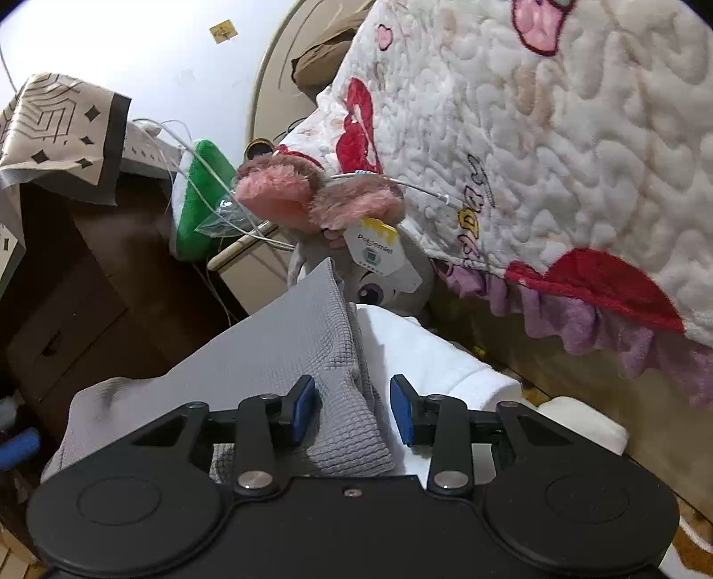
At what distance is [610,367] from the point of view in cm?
23.6

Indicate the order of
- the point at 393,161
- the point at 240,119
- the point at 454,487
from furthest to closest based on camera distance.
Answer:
the point at 240,119, the point at 393,161, the point at 454,487

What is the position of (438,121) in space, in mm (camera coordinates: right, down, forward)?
(85, -184, 283)

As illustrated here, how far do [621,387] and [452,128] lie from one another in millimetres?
293

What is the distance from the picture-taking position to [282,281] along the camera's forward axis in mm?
627

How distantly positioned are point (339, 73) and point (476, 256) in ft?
1.44

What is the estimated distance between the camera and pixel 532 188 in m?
0.21

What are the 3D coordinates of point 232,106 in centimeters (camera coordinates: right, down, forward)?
(-34.3, -57.6, 78.0)

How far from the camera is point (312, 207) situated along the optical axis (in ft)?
1.01

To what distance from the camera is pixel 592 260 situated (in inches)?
7.27

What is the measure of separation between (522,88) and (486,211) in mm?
135

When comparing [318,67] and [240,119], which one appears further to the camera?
[240,119]

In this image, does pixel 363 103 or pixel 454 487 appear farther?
pixel 363 103

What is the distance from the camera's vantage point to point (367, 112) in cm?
43.5

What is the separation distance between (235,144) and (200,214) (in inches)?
15.37

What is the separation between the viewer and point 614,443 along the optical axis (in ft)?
0.73

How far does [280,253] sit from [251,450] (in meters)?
0.57

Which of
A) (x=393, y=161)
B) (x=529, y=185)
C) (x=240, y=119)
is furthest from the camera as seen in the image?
(x=240, y=119)

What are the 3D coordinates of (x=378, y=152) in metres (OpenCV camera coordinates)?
(0.038, -0.225, 0.443)

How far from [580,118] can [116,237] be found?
1.875 feet

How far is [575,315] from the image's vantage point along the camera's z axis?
0.23 m

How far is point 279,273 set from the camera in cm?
62.2

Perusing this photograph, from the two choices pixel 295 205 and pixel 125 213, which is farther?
pixel 125 213
